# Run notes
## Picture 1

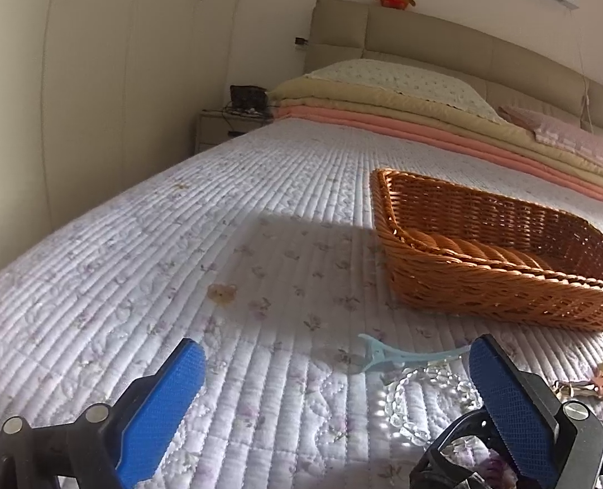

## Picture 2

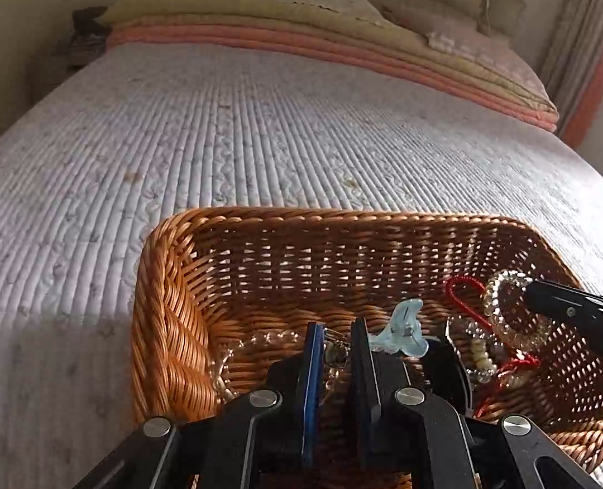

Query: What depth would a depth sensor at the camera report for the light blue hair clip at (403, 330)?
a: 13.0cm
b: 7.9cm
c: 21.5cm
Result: a: 13.0cm
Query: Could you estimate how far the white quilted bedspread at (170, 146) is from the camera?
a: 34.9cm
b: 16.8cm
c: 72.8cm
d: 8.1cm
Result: a: 34.9cm
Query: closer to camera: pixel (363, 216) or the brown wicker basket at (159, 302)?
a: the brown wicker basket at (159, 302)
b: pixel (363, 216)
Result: a: the brown wicker basket at (159, 302)
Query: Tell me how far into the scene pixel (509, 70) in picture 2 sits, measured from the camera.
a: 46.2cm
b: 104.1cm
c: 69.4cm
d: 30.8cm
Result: b: 104.1cm
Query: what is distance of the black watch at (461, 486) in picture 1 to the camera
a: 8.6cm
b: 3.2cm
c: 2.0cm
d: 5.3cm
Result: a: 8.6cm
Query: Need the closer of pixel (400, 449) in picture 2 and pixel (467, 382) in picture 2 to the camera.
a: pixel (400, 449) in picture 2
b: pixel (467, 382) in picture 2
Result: a: pixel (400, 449) in picture 2
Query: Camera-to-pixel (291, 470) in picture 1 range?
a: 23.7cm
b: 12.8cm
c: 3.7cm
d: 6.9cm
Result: b: 12.8cm
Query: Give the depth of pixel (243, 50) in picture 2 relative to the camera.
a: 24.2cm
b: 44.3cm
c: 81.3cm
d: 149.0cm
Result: c: 81.3cm
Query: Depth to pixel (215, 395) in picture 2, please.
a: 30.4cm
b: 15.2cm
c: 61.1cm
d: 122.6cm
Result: b: 15.2cm
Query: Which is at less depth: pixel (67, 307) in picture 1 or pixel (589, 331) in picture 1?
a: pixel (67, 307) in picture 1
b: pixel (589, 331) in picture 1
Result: a: pixel (67, 307) in picture 1
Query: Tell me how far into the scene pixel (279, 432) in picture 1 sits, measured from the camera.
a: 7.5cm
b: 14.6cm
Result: b: 14.6cm
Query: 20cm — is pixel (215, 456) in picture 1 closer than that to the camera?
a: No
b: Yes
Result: b: Yes
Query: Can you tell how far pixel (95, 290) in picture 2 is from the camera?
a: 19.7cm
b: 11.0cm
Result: a: 19.7cm
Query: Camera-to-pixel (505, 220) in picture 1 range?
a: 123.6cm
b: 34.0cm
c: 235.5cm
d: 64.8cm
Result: b: 34.0cm
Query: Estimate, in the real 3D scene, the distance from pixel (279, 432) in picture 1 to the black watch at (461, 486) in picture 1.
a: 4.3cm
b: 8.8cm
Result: b: 8.8cm
